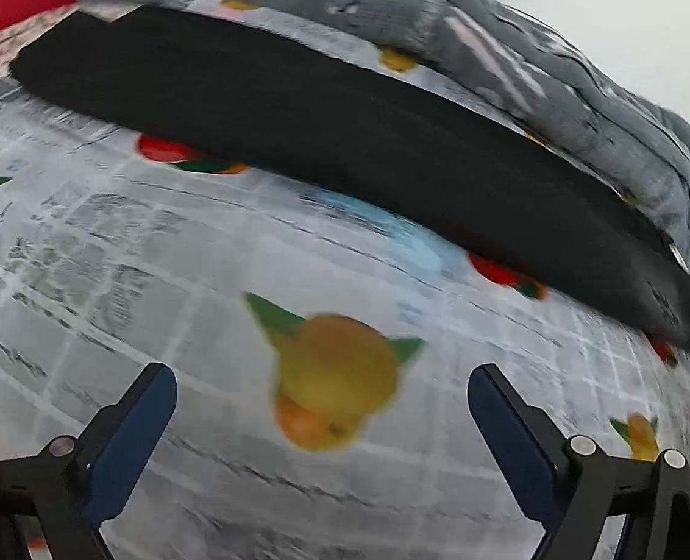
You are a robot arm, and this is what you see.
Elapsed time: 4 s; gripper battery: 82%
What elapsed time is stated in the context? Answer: 4 s
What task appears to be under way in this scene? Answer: The gripper appears to be handling or approaching a dark piece of cloth laid out on a patterned surface.
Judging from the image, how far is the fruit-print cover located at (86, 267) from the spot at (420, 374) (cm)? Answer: 15.8
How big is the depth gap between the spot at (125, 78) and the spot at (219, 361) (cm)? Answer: 7.9
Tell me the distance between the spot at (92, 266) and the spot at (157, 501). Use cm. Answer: 10.1
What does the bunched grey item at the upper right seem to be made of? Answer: Soft fabric
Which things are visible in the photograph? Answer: A long black item, a fruit-patterned covering, a bunched grey item and two gripper fingers are visible.
